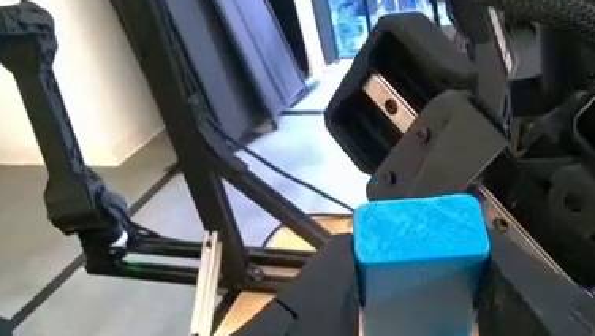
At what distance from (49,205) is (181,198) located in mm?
2204

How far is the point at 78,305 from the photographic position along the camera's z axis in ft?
7.485

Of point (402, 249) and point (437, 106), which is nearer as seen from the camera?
point (402, 249)

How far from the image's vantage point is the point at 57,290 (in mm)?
2411

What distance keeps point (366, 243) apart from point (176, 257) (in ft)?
2.628

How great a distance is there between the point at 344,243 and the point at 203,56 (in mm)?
2994

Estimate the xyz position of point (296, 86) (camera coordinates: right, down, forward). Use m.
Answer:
(0.006, -0.571, 3.642)

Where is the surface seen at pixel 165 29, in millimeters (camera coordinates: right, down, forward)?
(-140, -149, 575)

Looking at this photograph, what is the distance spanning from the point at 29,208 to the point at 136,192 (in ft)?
2.031

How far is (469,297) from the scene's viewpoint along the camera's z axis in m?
0.088

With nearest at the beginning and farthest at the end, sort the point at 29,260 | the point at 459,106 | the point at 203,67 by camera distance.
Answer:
the point at 459,106, the point at 29,260, the point at 203,67

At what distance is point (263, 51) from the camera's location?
10.968 ft

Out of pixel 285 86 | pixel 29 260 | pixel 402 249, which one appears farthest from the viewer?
pixel 285 86

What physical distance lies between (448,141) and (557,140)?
43 millimetres

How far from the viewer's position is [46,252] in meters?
2.718

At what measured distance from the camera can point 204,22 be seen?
2993 mm

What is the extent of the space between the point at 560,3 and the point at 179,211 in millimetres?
2783

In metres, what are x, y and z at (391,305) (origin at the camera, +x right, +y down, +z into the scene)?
(0.018, 0.027, 0.098)

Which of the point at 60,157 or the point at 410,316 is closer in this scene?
the point at 410,316

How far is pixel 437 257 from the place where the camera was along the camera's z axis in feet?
0.291

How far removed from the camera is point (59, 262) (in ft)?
8.603

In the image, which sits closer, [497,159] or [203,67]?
[497,159]

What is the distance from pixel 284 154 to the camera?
3.045m
